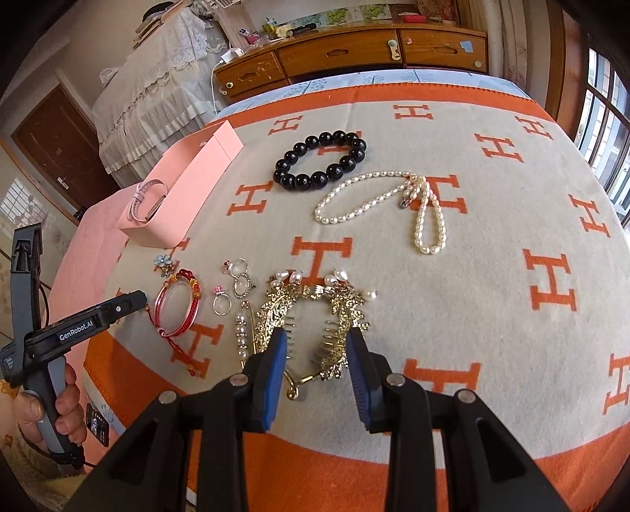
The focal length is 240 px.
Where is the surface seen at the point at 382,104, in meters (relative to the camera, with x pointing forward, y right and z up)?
(0.255, 0.089, 0.221)

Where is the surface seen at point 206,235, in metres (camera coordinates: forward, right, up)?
(0.225, -0.112, 0.036)

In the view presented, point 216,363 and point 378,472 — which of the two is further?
point 216,363

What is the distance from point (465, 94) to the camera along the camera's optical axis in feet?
0.748

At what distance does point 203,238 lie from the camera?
0.225 m

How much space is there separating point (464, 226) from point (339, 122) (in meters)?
0.202

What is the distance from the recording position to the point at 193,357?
16.4cm

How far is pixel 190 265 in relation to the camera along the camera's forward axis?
21.3 centimetres

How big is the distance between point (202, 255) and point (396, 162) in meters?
0.201

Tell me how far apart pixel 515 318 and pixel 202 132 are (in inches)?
16.14

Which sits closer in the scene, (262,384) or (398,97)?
(262,384)

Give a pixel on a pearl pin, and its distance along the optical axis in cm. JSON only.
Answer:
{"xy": [241, 330], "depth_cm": 15.8}

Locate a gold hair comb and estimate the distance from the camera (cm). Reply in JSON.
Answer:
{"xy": [310, 316], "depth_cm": 15.1}

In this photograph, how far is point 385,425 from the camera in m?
0.064

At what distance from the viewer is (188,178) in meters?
0.229

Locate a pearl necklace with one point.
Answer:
(420, 186)

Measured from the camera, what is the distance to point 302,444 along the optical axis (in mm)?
114

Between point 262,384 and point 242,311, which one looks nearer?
point 262,384

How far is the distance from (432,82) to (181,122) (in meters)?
1.265

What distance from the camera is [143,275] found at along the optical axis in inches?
9.34

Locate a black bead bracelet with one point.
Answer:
(321,162)
